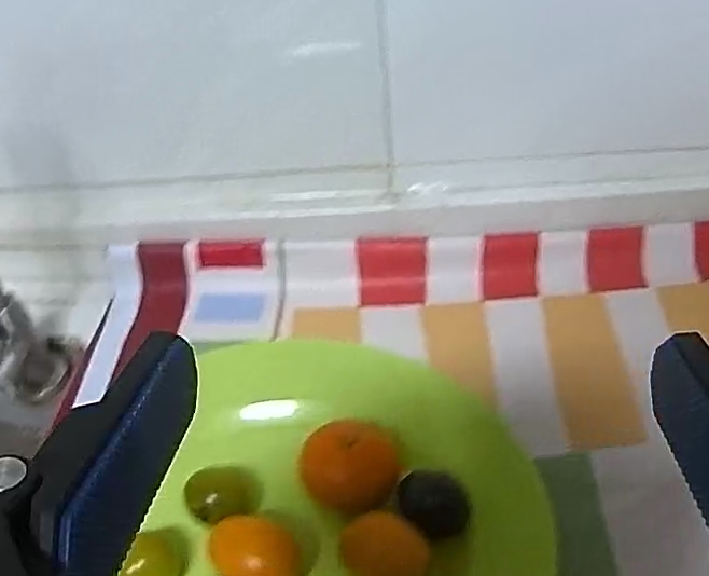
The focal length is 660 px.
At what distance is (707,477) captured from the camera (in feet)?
0.29

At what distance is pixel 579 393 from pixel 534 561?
0.355 feet

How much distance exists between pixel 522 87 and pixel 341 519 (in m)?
0.24

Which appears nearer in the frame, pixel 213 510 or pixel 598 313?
pixel 213 510

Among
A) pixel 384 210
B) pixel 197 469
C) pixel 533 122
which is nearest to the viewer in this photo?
pixel 197 469

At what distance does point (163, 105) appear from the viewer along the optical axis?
35.9cm

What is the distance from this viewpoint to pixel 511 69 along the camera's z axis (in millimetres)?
337

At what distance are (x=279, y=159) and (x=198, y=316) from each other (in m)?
0.11

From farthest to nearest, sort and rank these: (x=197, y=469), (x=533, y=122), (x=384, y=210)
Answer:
(x=384, y=210), (x=533, y=122), (x=197, y=469)

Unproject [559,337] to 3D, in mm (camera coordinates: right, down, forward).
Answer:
(110, 29, 348)

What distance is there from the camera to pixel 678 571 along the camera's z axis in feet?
0.78

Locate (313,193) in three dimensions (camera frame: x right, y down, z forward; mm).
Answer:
(-25, -56, 392)

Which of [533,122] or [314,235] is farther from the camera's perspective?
[314,235]

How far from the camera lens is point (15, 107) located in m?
0.36

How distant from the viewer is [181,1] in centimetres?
31.7

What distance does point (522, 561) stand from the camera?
0.24m

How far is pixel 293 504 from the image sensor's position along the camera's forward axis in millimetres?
283

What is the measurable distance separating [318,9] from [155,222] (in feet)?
0.54

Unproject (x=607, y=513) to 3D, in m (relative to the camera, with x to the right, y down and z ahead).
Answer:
(0.106, 0.103, 0.265)

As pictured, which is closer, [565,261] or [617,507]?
[617,507]

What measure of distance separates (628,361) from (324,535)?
179mm

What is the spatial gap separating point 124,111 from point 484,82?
0.684 ft

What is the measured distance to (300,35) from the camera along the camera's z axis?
328 millimetres
